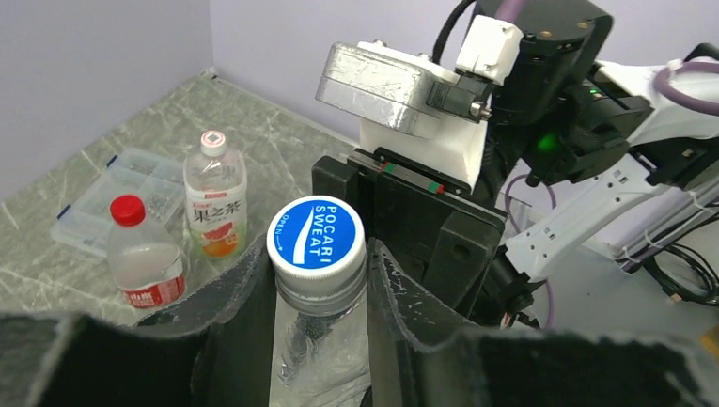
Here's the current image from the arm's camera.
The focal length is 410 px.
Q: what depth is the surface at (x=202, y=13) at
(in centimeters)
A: It's roughly 85.0cm from the lens.
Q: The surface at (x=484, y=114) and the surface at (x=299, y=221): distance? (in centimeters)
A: approx 7.7cm
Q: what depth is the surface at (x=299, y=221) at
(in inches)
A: Estimated at 4.9in.
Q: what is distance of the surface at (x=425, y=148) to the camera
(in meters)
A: 0.184m or so.
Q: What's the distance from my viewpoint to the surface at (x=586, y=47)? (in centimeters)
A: Its depth is about 21.0cm.
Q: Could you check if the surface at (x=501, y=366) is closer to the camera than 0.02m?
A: No.
